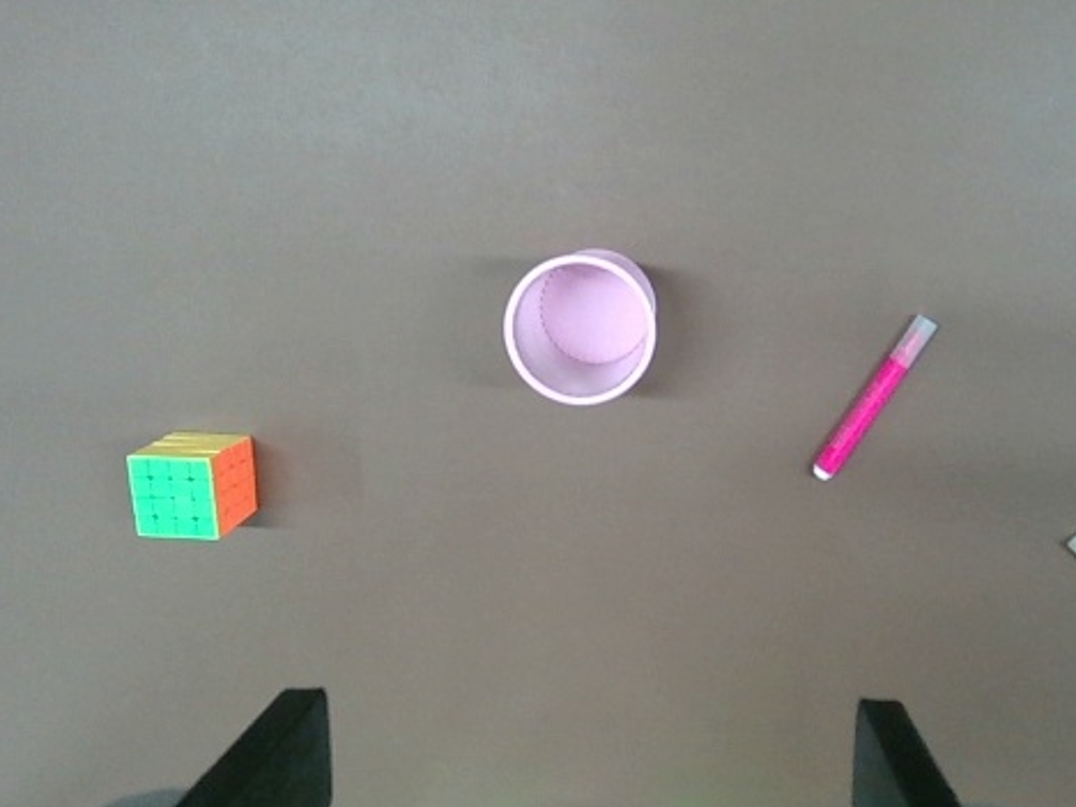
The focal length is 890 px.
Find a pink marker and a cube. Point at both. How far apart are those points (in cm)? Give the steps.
Pink marker: pixel (874, 396), depth ≈ 62.4 cm
Cube: pixel (194, 488), depth ≈ 60.9 cm
Difference across the image ≈ 47.4 cm
Depth difference = 62.4 − 60.9 = 1.5 cm
Total distance = √(difference across the image² + depth difference²) = √(47.4² + 1.5²) = 47.4 cm
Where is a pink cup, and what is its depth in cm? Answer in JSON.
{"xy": [582, 309], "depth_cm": 61.8}
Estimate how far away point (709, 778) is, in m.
0.718
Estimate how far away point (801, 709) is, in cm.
69.8
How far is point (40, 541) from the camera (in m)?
0.692
